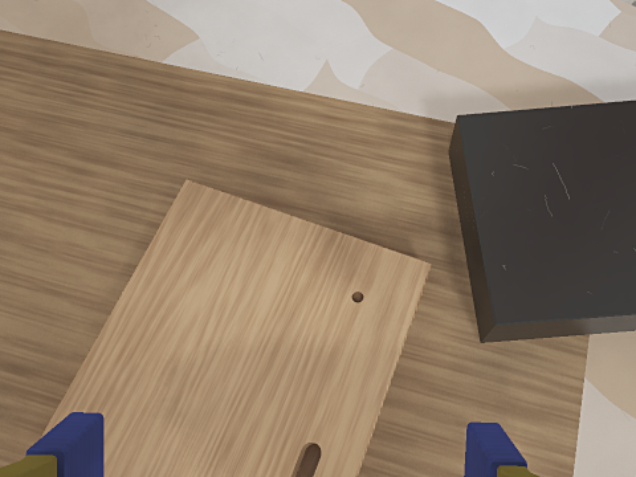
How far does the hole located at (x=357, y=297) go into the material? 0.4 in
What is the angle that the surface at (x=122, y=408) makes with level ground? 0°
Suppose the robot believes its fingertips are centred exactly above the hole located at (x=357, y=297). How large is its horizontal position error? 3.1 in
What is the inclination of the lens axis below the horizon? 66°
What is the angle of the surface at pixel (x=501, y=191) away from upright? 90°
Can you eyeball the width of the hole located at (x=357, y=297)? 0.2 in
